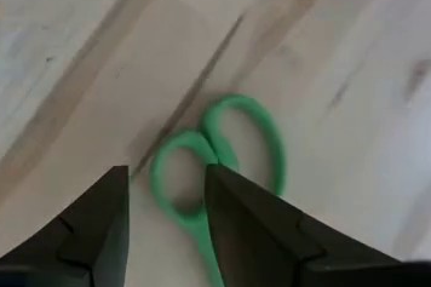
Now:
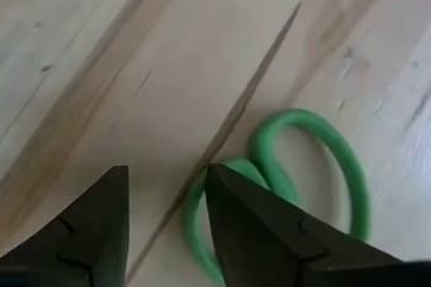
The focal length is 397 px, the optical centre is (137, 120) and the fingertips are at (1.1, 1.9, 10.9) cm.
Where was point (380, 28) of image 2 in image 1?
[310, 32]
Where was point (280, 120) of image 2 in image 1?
[226, 102]
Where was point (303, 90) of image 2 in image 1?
[245, 78]
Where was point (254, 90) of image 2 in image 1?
[206, 78]
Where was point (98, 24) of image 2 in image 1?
[88, 27]
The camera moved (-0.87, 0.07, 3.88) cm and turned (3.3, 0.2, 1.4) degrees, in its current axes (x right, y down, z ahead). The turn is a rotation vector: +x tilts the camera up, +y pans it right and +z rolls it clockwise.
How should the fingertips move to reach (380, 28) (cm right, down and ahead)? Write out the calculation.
Same point in image 1: (310, 32)
Lens distortion: small
Corrected for the turn = (310, 32) rotated by (-3.3, -0.2, -1.4) degrees = (305, 52)
Parallax in x = 305 - 380 = -75 px
Pixels from centre = 305 - 137 = 168 px
Depth = (focal length * move right - pixels from centre * move ahead) / parallax = (397 * (-0.87) - 168 * 3.88) / (-75) = (-345.39 - 651.84) / (-75) = -997.23 / (-75) = 13.3 cm
Right of the camera ~ 8.3 cm
Down from the camera ~ -3.1 cm
From the fingertips = (right, down, depth) - fingertips = (8.3, -3.1, 13.3) - (1.1, 1.9, 10.9) = (7.2, -5.0, 2.4) cm
If I closed now, would that point be between the fingertips? no
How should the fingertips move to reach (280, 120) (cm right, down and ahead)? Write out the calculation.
Same point in image 1: (226, 102)
Lens distortion: small
Corrected for the turn = (226, 102) rotated by (-3.3, -0.2, -1.4) degrees = (224, 123)
Parallax in x = 224 - 280 = -56 px
Pixels from centre = 224 - 137 = 87 px
Depth = (focal length * move right - pixels from centre * move ahead) / parallax = (397 * (-0.87) - 87 * 3.88) / (-56) = (-345.39 - 337.56) / (-56) = -682.95 / (-56) = 12.2 cm
Right of the camera = (x - centre x) * depth / focal length = (280 - 137) * 12.2 / 397 = 4.4 cm
Down from the camera = (y - centre y) * depth / focal length = (120 - 120) * 12.2 / 397 = 0.0 cm
From the fingertips = (right, down, depth) - fingertips = (4.4, 0.0, 12.2) - (1.1, 1.9, 10.9) = (3.3, -1.9, 1.3) cm
If I closed now, would that point be between the fingertips? no
